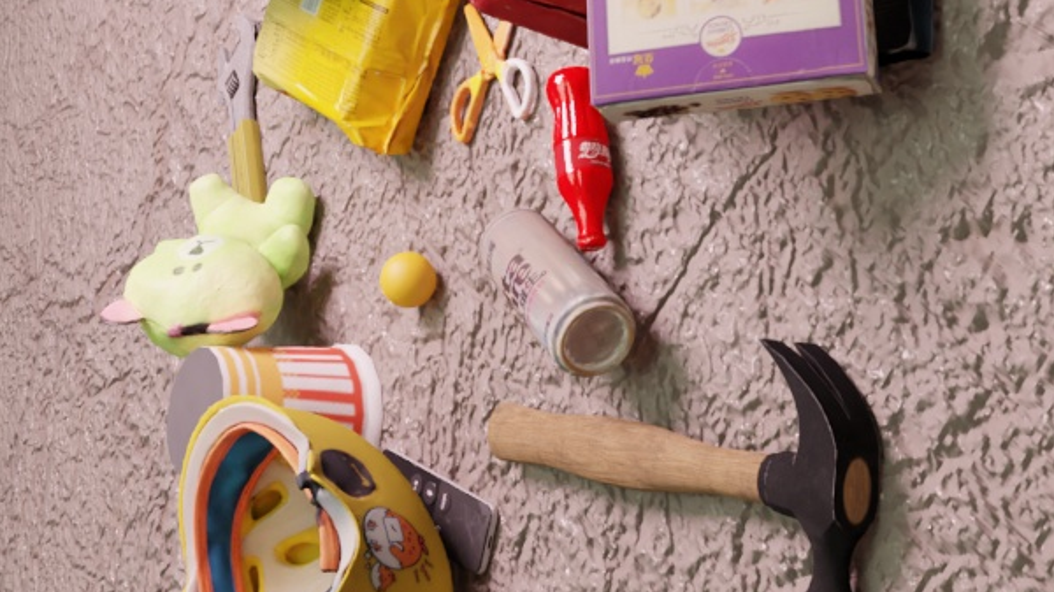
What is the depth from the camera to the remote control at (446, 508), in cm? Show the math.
Edges: (395, 452), (475, 576)
Actual size across the view ≈ 10.0 cm
Apparent size = √((475 - 395)² + (576 - 452)²) = 148 px
Focal length ≈ 1610 px
Distance from the camera = focal length × actual size / apparent size = 1610 × 10.0 / 148 = 108.8 cm
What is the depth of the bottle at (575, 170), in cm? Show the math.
Edges: (571, 65), (593, 251)
Actual size across the view ≈ 11.8 cm
Apparent size = √((593 - 571)² + (251 - 65)²) = 187 px
Distance from the camera = focal length × actual size / apparent size = 1610 × 11.8 / 187 = 101.6 cm
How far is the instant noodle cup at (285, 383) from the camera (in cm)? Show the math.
Edges: (166, 415), (380, 388)
Actual size across the view ≈ 16.0 cm
Apparent size = √((380 - 166)² + (415 - 388)²) = 216 px
Distance from the camera = focal length × actual size / apparent size = 1610 × 16.0 / 216 = 119.3 cm
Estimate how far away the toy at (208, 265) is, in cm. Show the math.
Edges: (296, 177), (172, 355)
Actual size across the view ≈ 17.2 cm
Apparent size = √((296 - 172)² + (355 - 177)²) = 217 px
Distance from the camera = focal length × actual size / apparent size = 1610 × 17.2 / 217 = 127.6 cm
